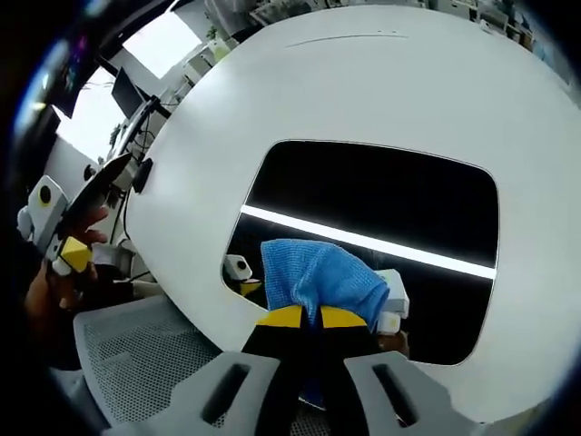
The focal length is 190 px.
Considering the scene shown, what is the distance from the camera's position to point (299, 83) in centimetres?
23.7

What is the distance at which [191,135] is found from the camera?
321 mm

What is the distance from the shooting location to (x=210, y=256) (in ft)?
0.623

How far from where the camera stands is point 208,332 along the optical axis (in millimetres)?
161

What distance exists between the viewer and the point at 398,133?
151 millimetres

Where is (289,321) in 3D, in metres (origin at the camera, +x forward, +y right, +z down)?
(0.090, -0.006, 0.052)

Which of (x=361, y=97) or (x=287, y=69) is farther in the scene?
(x=287, y=69)

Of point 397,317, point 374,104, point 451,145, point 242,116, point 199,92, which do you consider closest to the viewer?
point 397,317

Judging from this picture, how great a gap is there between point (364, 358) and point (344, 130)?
18.8 centimetres

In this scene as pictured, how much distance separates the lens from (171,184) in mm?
284

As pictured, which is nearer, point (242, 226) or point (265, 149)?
point (242, 226)

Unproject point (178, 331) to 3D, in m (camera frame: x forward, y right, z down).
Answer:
(0.172, -0.151, 0.136)

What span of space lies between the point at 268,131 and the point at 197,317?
237 millimetres

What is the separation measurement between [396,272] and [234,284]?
5.45 inches

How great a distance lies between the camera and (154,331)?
153 mm

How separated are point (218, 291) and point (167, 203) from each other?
0.660 ft

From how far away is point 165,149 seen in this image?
1.244ft

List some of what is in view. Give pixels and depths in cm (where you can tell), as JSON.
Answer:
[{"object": "blue cleaning cloth", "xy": [320, 277], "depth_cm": 11.2}, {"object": "mirror", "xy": [390, 203]}, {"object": "white round table", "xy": [227, 136], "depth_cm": 25.3}]
